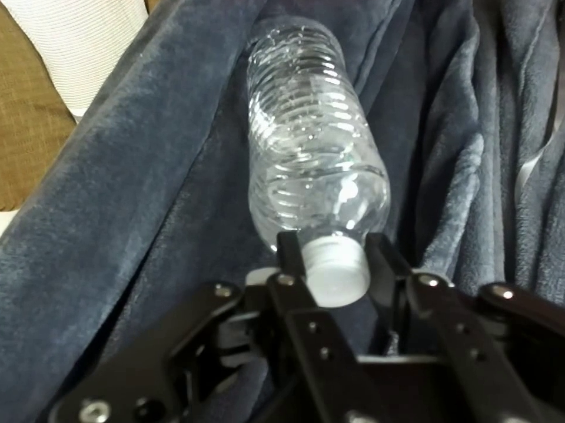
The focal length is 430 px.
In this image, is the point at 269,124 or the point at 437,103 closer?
the point at 269,124

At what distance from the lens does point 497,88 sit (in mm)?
473

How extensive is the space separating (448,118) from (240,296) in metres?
0.29

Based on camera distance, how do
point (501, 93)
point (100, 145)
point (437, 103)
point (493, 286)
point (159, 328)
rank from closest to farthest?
point (159, 328) → point (493, 286) → point (100, 145) → point (437, 103) → point (501, 93)

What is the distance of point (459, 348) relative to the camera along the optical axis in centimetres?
9.3

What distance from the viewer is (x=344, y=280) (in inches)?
6.25

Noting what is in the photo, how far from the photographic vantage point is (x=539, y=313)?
114mm

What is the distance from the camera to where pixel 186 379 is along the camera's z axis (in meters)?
0.10

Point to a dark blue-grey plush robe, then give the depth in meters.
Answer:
(106, 194), 0.174 meters

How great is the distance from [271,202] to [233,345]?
0.08m

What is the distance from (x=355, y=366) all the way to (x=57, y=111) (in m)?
1.14

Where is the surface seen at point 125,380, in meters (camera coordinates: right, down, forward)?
(-0.032, 0.034, 0.085)

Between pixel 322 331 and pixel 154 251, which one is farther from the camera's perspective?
pixel 154 251

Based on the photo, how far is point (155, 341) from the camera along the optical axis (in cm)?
9.7

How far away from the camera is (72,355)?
0.16 m

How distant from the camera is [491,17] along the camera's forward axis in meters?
0.52

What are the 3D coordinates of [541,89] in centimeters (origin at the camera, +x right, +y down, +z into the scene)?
(25.9, -12.4, 45.5)

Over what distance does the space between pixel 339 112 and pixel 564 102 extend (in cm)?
36.1
